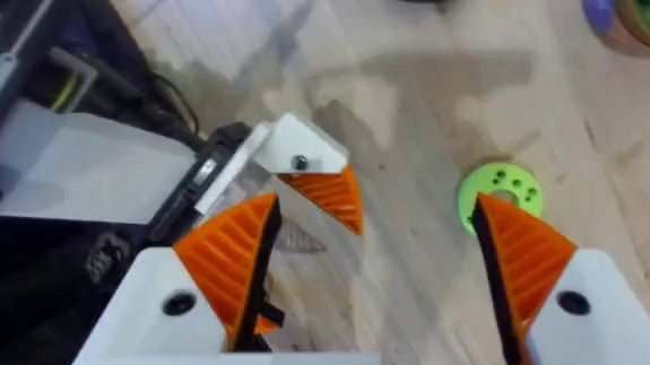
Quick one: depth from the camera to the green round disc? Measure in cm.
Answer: Roughly 43.0 centimetres.
